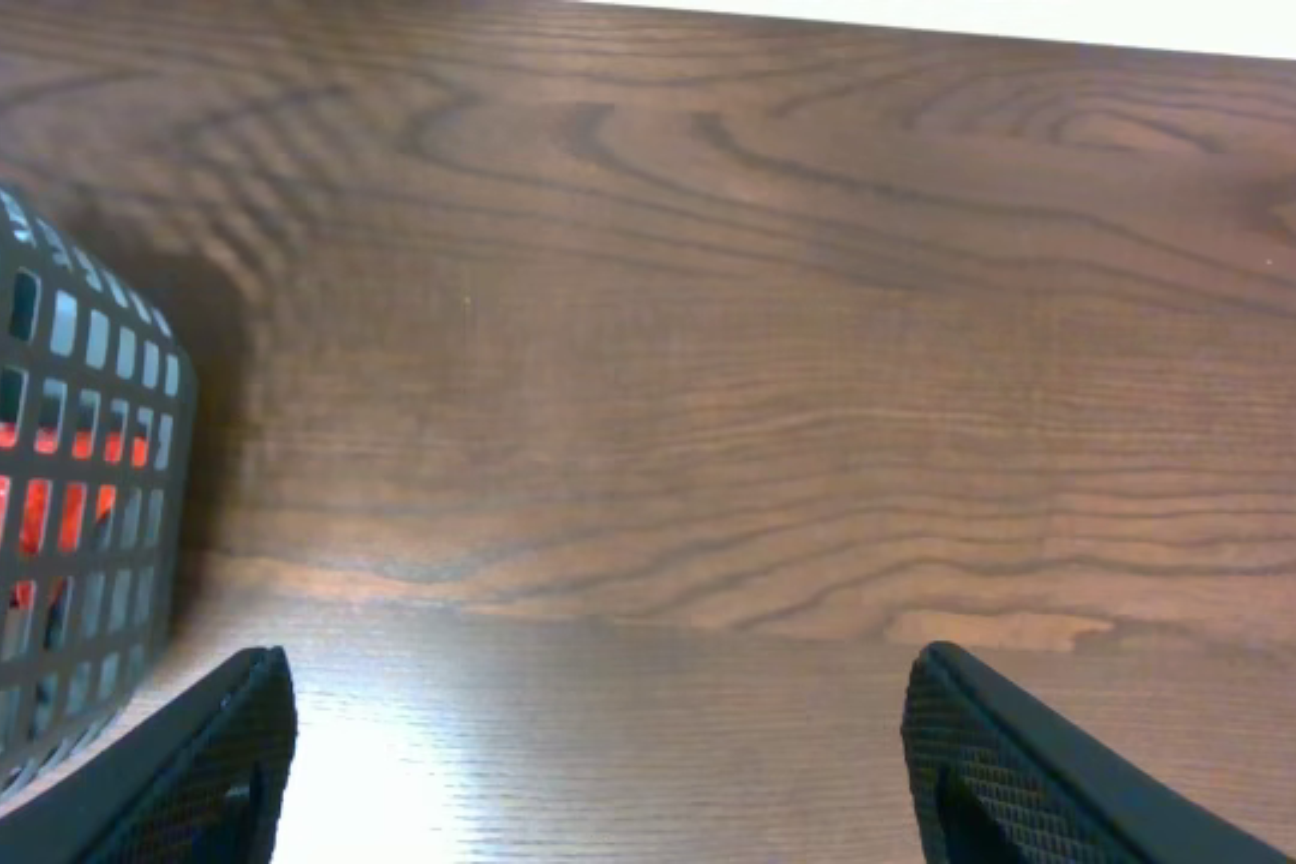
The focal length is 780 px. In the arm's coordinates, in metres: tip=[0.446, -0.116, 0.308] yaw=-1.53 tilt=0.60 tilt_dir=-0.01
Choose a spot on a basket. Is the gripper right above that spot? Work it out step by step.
Basket: pixel (20, 373)
Where the gripper would land: (590, 596)
Error right in the picture ≈ -0.191 m
Error up in the picture ≈ 0.079 m
Picture right, in the arm's axes = (cos(yaw), sin(yaw)) = (cos(-1.53), sin(-1.53)) = (0.041, -0.999)
Picture up, in the arm's axes = (-sin(yaw), cos(yaw)) = (0.999, 0.041)
Move = error right × picture right + error up × picture up = -0.191 × (0.041, -0.999) + 0.079 × (0.999, 0.041) = (0.071, 0.194) m
New position = tip + move = (0.446, -0.116) + (0.071, 0.194) = (0.517, 0.078) m
Length of the move = √(0.071² + 0.194²) = 0.207 m
Lined up (within 0.02 m)? 0.207 ≥ 0.02, so no
